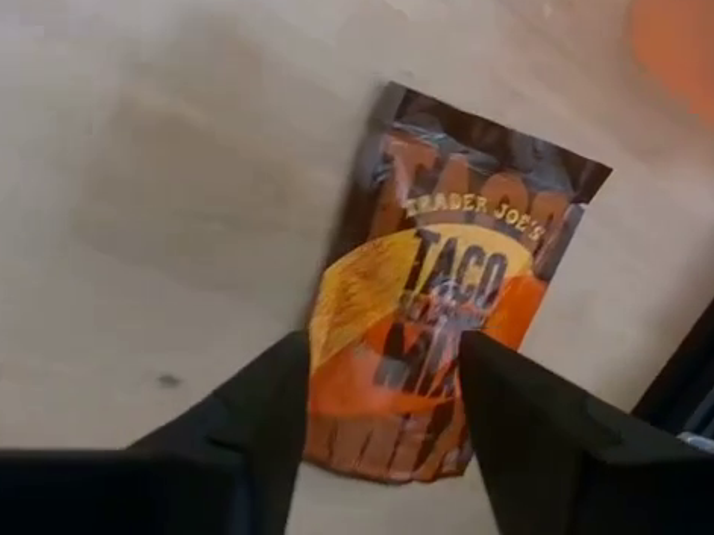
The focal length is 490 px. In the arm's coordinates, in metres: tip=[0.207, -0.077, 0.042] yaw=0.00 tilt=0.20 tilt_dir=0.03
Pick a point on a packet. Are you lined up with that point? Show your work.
Packet: pixel (472, 193)
Spot straight below the gripper: (339, 269)
Gap right in the picture: about 0.044 m
Gap up in the picture: about 0.022 m
Picture right, in the arm's axes = (cos(yaw), sin(yaw)) = (cos(0.00), sin(0.00)) = (1.000, 0.000)
Picture up, in the arm's axes = (-sin(yaw), cos(yaw)) = (0.000, 1.000)
Move = gap right * picture right + gap up * picture up = 0.044 * (1.000, 0.000) + 0.022 * (0.000, 1.000) = (0.044, 0.022) m
New position = tip + move = (0.207, -0.077) + (0.044, 0.022) = (0.251, -0.055) m
Length of the move = sqrt(0.044^2 + 0.022^2) = 0.049 m
Lined up (within 0.02 m)? 0.049 >= 0.02, so no
